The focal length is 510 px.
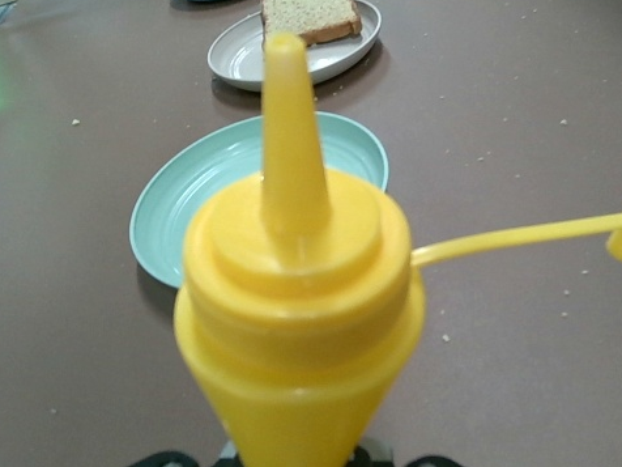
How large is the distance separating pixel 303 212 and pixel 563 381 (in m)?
0.23

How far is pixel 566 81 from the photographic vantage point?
431 millimetres

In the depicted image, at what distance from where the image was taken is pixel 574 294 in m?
0.28

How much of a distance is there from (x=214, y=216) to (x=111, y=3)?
0.95m

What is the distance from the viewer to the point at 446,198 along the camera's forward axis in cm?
36.7

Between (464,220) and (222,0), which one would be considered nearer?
(464,220)

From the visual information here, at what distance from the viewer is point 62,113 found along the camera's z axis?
2.026ft

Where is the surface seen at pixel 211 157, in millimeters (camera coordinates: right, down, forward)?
(-87, -66, 452)

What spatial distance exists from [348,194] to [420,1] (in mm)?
610

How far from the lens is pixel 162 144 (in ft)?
1.69

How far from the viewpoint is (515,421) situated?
245mm

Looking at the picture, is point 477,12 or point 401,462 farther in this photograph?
point 477,12

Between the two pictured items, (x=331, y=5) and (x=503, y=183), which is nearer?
(x=503, y=183)

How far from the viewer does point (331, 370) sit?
0.270 ft

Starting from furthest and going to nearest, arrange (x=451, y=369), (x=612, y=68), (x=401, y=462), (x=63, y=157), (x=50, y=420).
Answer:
(x=63, y=157)
(x=612, y=68)
(x=50, y=420)
(x=451, y=369)
(x=401, y=462)

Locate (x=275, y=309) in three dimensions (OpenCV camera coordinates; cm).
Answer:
(-0.5, 1.1, 7.7)

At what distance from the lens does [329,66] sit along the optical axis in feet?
1.65

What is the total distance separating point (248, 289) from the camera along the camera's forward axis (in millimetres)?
78

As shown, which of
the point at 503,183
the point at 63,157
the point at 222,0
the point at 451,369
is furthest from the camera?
the point at 222,0

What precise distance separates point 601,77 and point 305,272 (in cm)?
45.4

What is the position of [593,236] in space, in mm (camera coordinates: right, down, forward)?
(182, 2, 310)

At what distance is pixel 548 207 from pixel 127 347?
29.9 cm

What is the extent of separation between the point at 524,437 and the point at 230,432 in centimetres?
19.8
